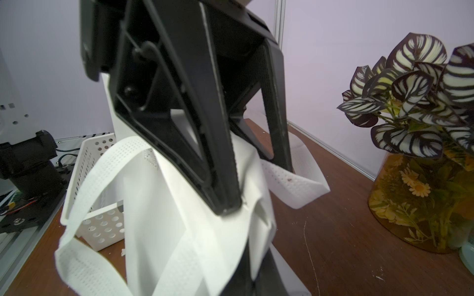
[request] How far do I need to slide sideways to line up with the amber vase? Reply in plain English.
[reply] About 27.5 cm right.
